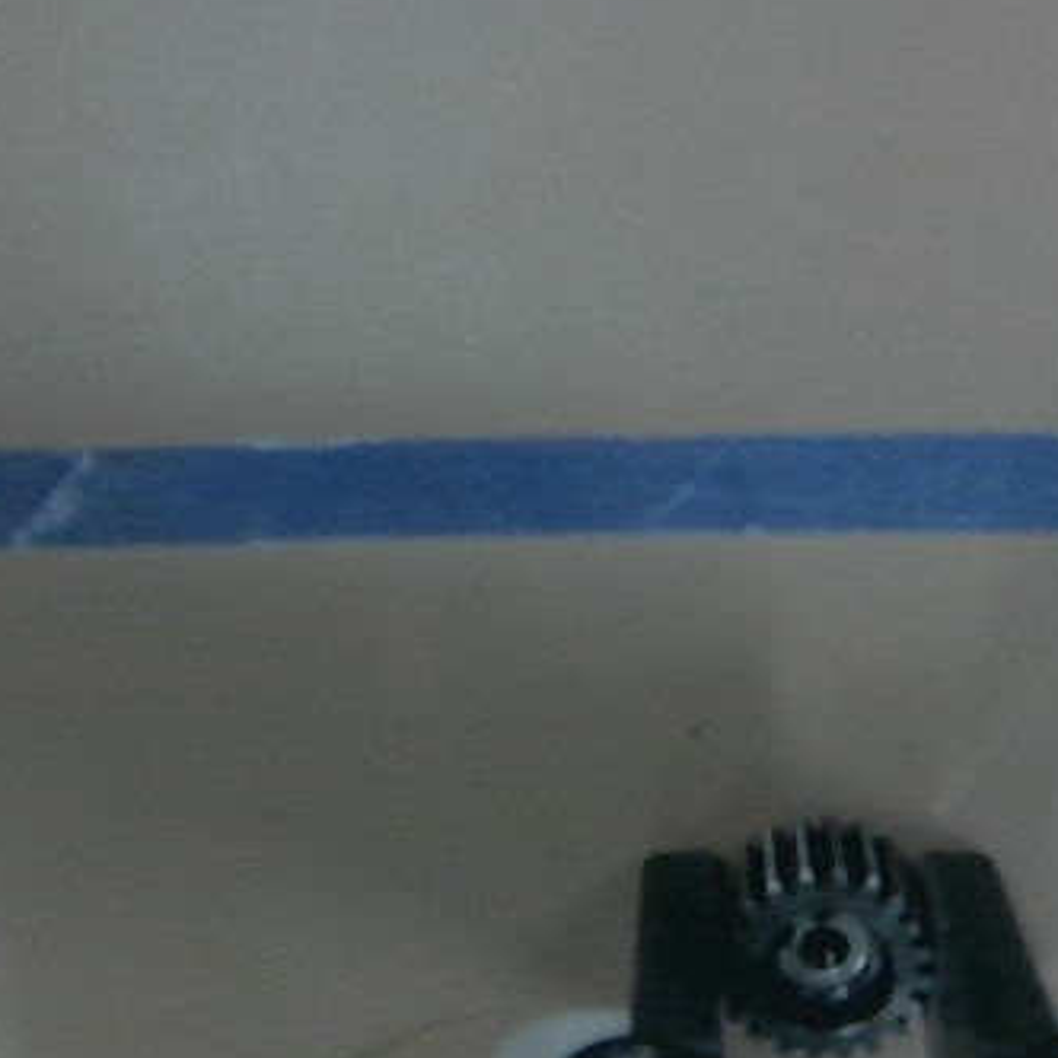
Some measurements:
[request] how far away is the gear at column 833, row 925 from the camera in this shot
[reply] That's 144 mm.
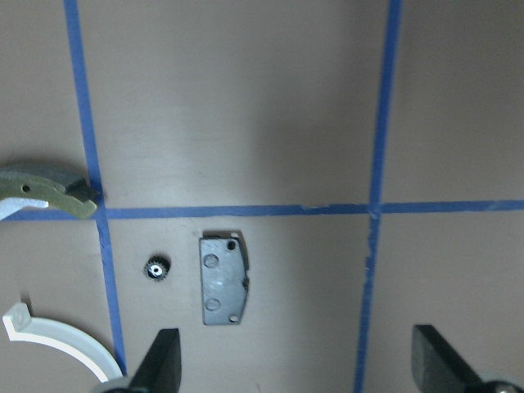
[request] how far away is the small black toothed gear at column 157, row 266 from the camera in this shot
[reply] That's 340 mm.
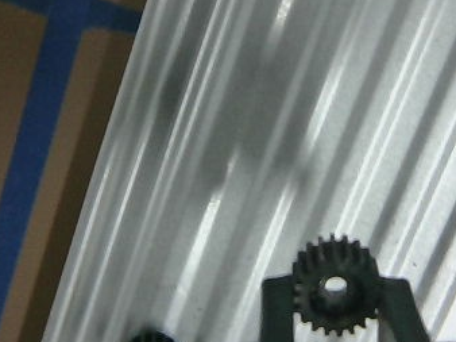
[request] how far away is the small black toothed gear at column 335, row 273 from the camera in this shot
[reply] That's 154 mm.
